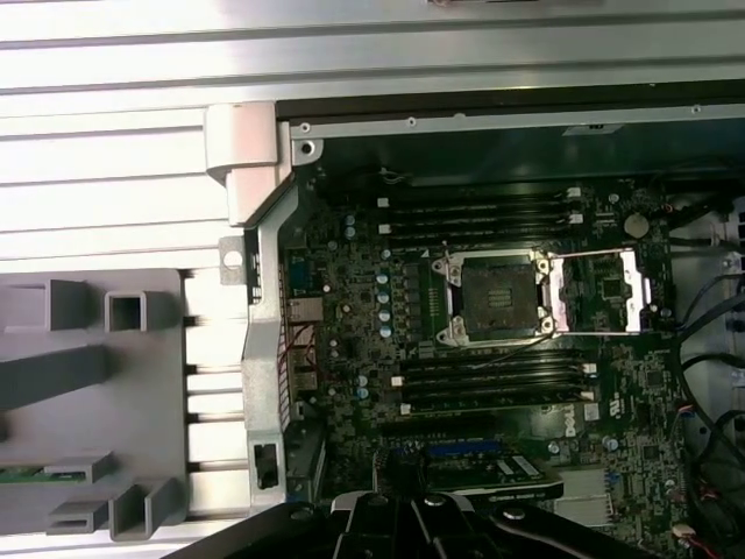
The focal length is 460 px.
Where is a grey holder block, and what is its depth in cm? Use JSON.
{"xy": [32, 379], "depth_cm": 28.9}
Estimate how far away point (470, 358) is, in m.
0.362
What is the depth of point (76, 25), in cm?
38.2
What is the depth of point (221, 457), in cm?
37.7
